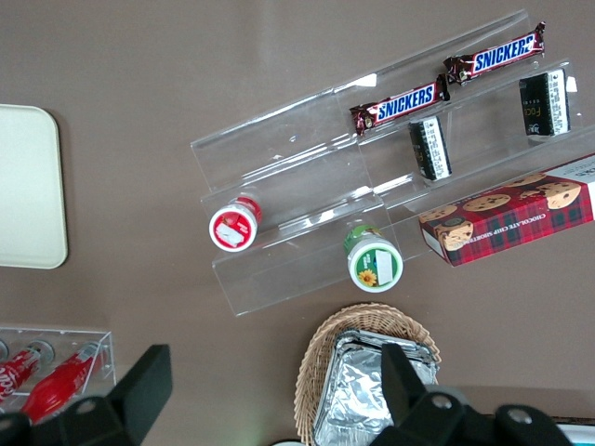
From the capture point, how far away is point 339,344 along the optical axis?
22.28 inches

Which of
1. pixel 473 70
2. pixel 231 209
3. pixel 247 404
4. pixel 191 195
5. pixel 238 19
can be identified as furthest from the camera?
pixel 247 404

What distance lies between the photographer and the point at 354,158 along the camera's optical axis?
0.566m

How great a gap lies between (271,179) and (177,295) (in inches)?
10.03

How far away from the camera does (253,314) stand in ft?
2.058

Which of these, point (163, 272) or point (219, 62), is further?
point (163, 272)

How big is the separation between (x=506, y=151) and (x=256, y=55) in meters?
0.402

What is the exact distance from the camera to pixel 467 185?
571mm

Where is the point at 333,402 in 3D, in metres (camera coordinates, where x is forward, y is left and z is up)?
(0.561, -0.045, -0.277)

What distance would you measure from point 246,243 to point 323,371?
31.1 cm

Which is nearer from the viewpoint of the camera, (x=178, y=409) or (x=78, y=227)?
(x=78, y=227)

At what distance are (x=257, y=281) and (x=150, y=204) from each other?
0.221m

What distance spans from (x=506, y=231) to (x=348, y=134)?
26.8 cm

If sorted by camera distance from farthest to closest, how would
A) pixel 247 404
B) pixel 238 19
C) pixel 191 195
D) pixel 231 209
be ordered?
pixel 247 404, pixel 191 195, pixel 238 19, pixel 231 209

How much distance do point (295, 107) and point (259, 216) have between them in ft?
0.600

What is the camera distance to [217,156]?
56.3 centimetres

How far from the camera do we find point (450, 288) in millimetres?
615

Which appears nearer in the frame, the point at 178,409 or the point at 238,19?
the point at 238,19

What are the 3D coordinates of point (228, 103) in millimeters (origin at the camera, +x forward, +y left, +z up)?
(550, 112, 174)

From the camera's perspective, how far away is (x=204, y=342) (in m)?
0.639

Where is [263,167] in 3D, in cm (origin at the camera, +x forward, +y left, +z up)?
(56.3, 6.0, 8.0)

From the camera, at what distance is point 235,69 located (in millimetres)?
542

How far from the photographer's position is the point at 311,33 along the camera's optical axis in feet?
1.742
